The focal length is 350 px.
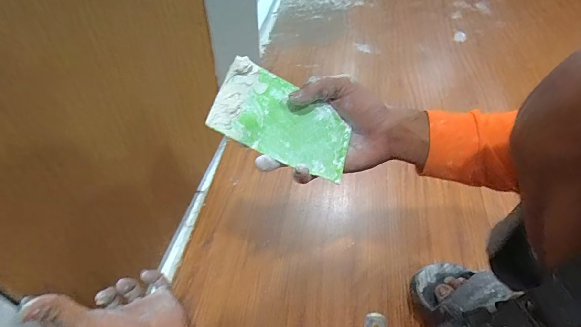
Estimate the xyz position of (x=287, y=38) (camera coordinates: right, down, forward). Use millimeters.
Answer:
(-9, -418, 1159)

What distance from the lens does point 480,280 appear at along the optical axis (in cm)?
54.4

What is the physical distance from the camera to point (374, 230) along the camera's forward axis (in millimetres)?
673

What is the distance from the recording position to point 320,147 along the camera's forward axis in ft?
1.220

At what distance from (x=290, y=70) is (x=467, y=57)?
22.78 inches

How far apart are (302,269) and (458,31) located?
1046mm

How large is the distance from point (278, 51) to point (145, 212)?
2.438ft

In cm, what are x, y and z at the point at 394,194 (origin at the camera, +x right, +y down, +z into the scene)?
(21.6, 6.5, 72.3)

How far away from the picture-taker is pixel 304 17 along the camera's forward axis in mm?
1304

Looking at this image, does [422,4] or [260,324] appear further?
[422,4]

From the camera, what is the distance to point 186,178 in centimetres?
67.8

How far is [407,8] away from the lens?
53.74 inches

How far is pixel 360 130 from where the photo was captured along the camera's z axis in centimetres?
37.8

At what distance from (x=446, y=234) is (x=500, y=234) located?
0.896 ft

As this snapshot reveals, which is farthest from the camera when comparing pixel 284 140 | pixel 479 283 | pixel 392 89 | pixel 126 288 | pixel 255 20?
pixel 255 20

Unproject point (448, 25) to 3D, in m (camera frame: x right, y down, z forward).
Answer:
(0.580, -0.508, 1.277)

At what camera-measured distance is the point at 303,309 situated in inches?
22.31

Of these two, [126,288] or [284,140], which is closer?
[284,140]

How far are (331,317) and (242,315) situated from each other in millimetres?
142

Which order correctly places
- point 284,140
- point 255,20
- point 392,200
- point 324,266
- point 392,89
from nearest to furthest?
point 284,140 < point 324,266 < point 392,200 < point 392,89 < point 255,20

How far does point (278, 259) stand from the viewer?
24.49 inches

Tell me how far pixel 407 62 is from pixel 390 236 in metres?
0.648

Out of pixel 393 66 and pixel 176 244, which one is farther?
pixel 393 66
